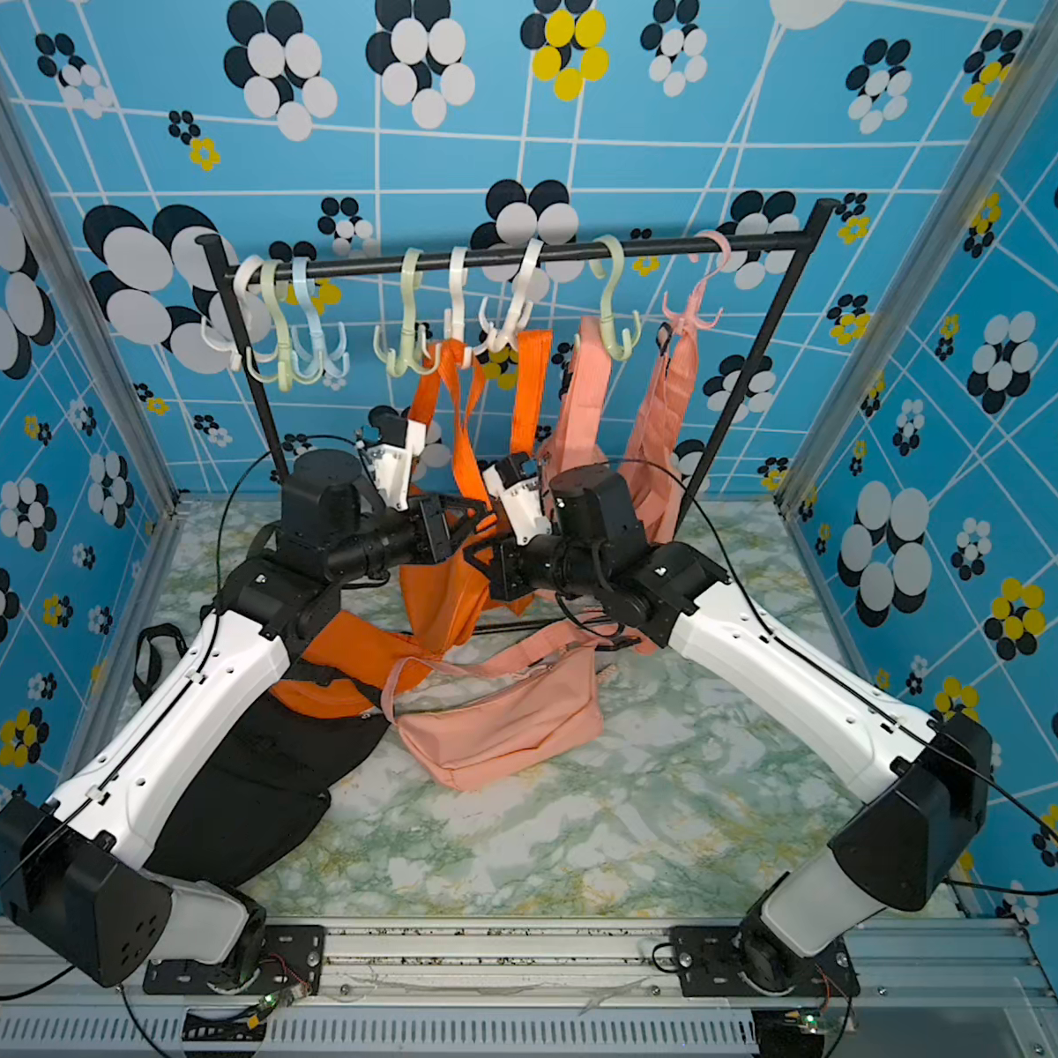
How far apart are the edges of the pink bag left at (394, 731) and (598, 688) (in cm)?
28.7
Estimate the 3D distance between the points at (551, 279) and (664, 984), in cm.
92.5
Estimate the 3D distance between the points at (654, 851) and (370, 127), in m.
0.98
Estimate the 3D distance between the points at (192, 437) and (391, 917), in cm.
84.7
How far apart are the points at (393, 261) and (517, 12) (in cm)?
35.2
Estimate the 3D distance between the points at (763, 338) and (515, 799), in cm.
66.1
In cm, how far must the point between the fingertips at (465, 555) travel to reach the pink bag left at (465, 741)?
27.7
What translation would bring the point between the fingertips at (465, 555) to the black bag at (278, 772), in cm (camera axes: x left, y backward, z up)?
24.8, -11.9, -29.5
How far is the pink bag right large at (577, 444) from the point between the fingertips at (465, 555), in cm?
19.2
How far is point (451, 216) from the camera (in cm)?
88.6
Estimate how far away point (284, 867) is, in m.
0.83
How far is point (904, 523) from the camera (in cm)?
97.3
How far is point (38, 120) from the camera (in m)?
0.79
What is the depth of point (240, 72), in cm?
76.1
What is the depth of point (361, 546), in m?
0.59
